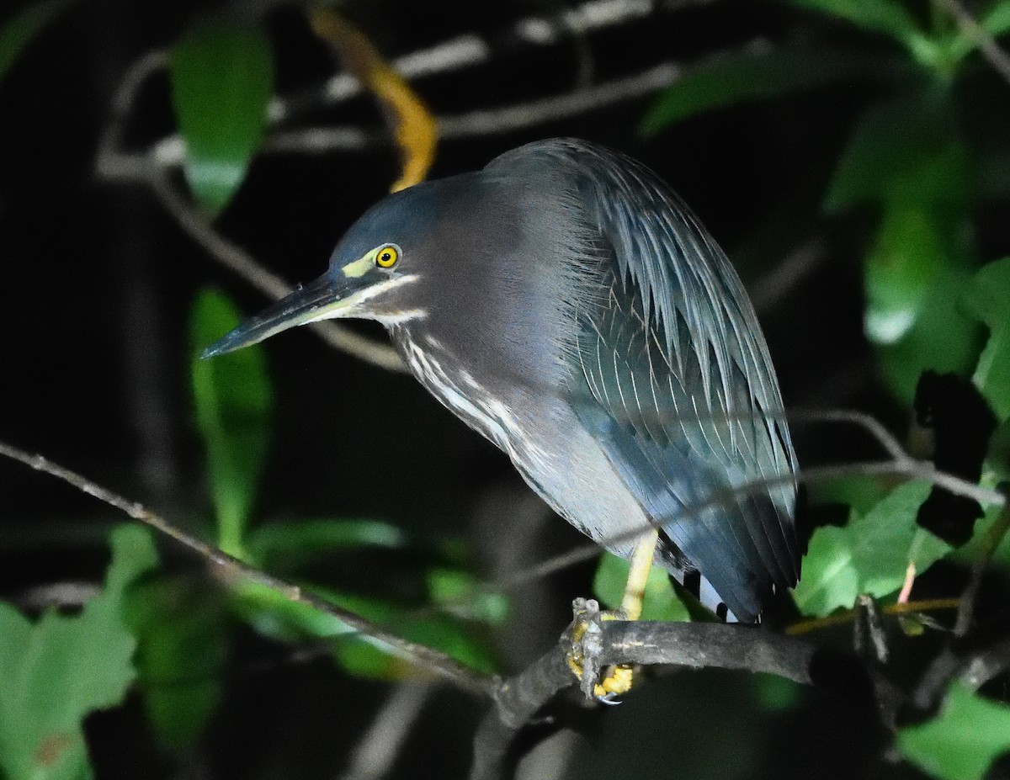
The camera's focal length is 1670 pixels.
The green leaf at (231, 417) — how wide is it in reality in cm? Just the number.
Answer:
3
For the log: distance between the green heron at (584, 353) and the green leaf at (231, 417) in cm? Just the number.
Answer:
18
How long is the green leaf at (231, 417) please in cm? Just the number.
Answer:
11
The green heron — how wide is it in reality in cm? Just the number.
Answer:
11
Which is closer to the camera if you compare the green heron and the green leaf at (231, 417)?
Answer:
green heron
